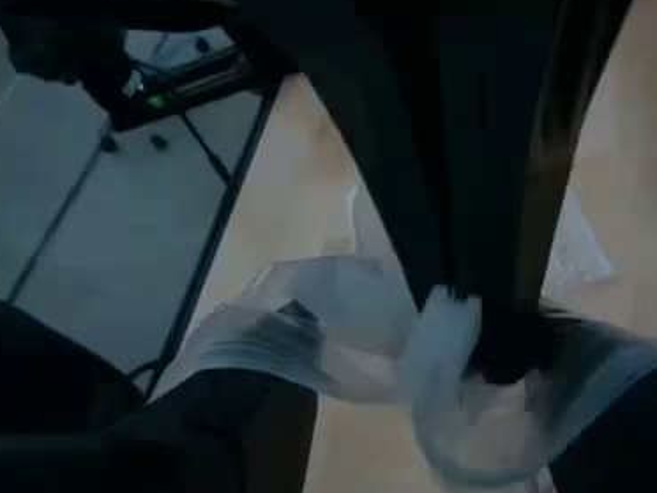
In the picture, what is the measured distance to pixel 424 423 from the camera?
83 millimetres

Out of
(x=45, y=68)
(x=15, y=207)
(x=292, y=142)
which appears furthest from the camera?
(x=15, y=207)

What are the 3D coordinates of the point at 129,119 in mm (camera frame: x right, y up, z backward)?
(-257, 166, -752)

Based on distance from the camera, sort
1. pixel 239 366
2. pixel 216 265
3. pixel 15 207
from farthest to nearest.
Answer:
pixel 15 207, pixel 216 265, pixel 239 366

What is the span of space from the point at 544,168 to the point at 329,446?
0.969 feet

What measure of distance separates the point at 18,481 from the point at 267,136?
21.62 inches

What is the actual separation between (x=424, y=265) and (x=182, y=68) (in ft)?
2.323

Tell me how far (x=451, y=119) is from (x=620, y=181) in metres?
0.303

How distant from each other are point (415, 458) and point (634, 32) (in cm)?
32.5

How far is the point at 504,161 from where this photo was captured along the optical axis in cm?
7.4

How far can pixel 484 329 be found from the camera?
87mm

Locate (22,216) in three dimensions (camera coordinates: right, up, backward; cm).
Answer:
(-134.4, 13.5, -258.4)

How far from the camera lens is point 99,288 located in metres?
1.921

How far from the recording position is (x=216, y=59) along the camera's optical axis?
0.688 meters

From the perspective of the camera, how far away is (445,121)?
7.6 cm

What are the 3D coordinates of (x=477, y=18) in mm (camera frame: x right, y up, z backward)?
(18, 28, -68)

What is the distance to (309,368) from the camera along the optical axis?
0.298 ft

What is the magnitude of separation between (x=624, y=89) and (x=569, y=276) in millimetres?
145

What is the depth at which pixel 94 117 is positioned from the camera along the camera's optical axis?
9.147ft

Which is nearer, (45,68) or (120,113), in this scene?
(45,68)

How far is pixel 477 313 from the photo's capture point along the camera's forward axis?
0.280 ft

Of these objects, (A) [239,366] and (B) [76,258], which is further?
(B) [76,258]
